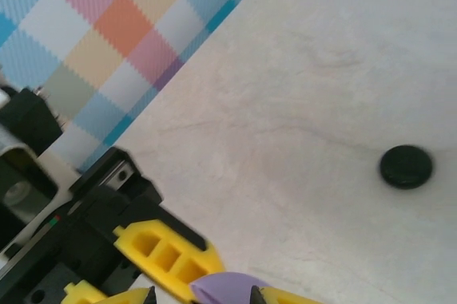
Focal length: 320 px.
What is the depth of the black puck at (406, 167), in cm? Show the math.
Actual span ≈ 4.8 cm
Edges: (406, 144), (406, 189)
Span in pixels = 189 - 144 = 45 px
Depth = focal length × actual span / span in pixels = 320 × 4.8 / 45 = 34.1 cm
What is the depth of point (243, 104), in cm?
50.9
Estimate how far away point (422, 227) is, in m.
0.30
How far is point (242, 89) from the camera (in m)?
0.52
